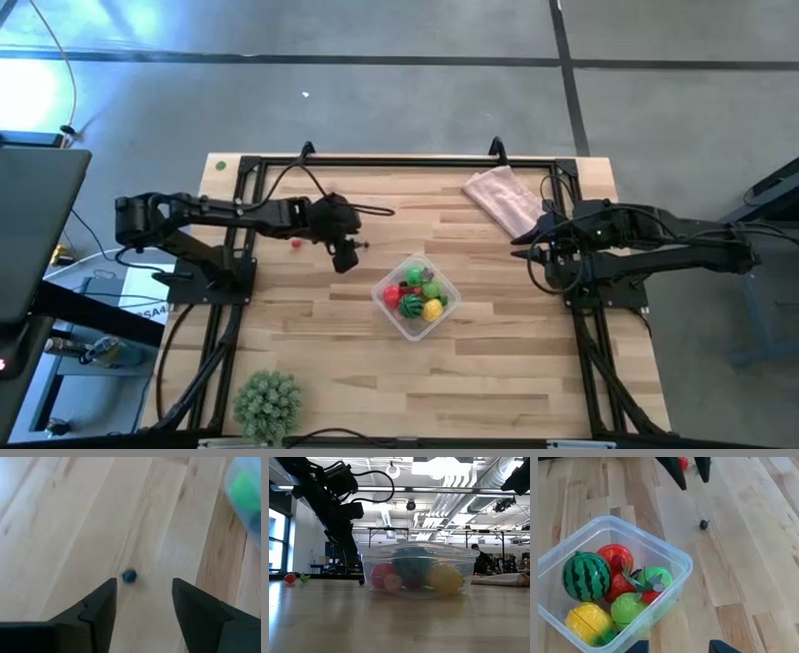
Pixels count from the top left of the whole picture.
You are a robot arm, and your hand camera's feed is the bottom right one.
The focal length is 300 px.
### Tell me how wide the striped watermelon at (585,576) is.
I'd say 6.0 centimeters.

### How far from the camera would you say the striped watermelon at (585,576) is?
The camera is 36.8 centimeters from the striped watermelon at (585,576).

